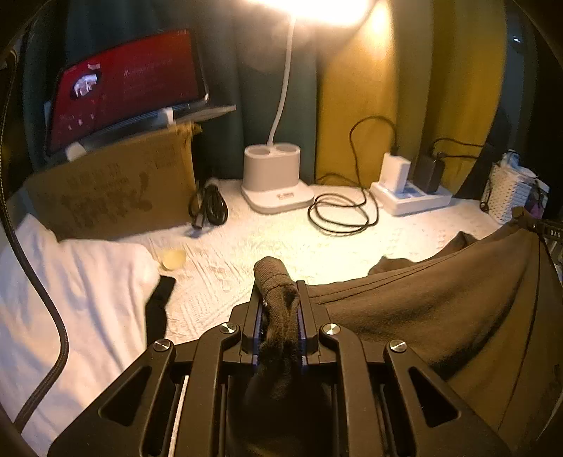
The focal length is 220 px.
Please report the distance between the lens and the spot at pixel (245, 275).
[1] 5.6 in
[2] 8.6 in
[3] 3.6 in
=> 2
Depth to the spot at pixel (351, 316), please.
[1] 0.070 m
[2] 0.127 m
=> 2
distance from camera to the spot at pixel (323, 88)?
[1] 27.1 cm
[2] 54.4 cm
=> 1
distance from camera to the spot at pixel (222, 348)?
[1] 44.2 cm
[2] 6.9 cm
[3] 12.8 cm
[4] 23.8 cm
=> 2
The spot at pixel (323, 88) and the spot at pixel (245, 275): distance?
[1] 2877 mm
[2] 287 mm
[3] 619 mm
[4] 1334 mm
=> 2
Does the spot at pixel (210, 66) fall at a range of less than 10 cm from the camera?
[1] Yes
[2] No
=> 2
